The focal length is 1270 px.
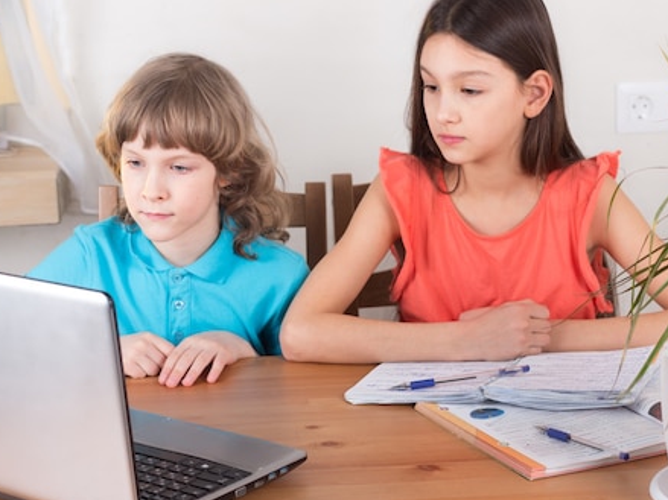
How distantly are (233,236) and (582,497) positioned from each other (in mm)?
852

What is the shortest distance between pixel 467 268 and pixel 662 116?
0.73m

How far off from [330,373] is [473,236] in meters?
0.41

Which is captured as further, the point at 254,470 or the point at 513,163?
the point at 513,163

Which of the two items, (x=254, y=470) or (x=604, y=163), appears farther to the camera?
(x=604, y=163)

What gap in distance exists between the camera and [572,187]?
1.87 metres

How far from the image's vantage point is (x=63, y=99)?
7.50 ft

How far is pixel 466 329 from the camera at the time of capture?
1611 millimetres

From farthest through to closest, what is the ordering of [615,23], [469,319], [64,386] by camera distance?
1. [615,23]
2. [469,319]
3. [64,386]

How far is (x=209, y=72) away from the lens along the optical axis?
73.8 inches

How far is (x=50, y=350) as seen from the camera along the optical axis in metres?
1.09

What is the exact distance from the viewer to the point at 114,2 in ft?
7.54

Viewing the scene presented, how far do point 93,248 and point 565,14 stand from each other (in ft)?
3.36

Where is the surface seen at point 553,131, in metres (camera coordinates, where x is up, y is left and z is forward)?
(0.17, -0.32, 1.87)

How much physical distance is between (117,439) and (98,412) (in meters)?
0.03

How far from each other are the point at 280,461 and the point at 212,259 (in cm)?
68

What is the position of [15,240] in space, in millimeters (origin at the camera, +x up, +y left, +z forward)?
(17, 610, 2413)

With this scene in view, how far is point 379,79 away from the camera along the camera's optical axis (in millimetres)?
2372

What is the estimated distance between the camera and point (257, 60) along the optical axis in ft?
7.68

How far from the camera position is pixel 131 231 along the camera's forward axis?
6.29 ft

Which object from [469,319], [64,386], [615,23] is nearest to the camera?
[64,386]

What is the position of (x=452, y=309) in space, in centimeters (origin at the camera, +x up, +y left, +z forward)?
(-9, -18, 194)
